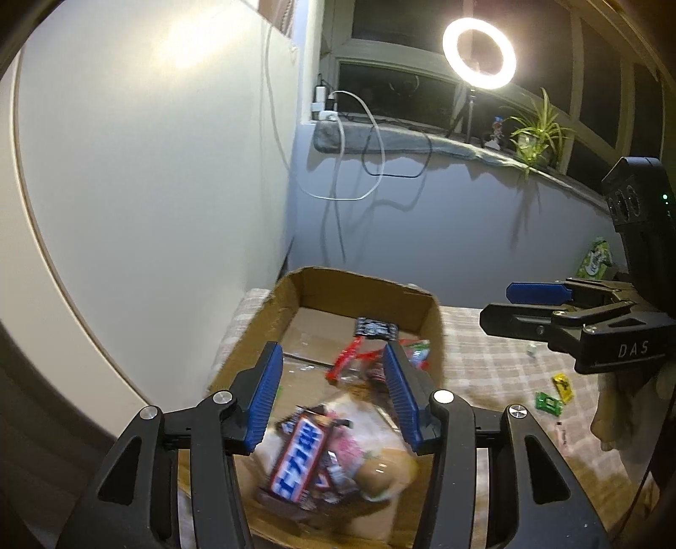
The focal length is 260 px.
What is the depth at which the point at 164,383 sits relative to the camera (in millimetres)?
169

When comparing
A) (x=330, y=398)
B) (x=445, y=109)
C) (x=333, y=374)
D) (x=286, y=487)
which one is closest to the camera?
(x=286, y=487)

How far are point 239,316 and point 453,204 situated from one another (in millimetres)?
627

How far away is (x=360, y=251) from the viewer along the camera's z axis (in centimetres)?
77.3

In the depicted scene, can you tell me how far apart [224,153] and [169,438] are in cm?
27.0

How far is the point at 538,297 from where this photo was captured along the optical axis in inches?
6.43

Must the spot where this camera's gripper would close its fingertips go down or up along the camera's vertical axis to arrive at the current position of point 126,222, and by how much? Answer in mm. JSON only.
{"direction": "up", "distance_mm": 71}

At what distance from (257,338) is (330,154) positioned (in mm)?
530

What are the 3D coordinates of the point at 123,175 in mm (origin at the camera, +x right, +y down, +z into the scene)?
(-126, -63, 108)

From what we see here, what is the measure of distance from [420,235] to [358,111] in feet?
2.924

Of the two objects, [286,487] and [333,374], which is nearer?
[286,487]

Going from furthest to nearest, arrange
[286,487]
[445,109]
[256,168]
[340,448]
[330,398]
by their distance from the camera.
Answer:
[445,109] > [256,168] > [330,398] > [340,448] > [286,487]

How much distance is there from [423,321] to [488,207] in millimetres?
566

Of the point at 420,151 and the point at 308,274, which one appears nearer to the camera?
the point at 308,274

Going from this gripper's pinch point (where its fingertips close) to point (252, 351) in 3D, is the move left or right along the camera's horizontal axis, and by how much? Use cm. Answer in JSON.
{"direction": "left", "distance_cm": 7.3}

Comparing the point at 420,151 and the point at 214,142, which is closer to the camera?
the point at 214,142

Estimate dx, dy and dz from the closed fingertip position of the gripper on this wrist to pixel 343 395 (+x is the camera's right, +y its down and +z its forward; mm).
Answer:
(8, 60, 70)

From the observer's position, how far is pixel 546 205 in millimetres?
607

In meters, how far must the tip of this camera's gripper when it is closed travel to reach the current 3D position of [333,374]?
0.129

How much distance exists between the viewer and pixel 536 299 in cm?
16.5

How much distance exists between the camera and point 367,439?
0.549 ft

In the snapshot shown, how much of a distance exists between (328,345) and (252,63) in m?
0.369

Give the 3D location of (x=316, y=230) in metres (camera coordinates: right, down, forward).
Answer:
(-0.049, -0.145, 0.743)

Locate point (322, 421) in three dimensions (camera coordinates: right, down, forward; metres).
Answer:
(-0.007, 0.085, 0.141)

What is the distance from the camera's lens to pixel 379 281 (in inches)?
11.18

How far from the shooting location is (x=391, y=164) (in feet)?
2.000

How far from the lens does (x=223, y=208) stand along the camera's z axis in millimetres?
269
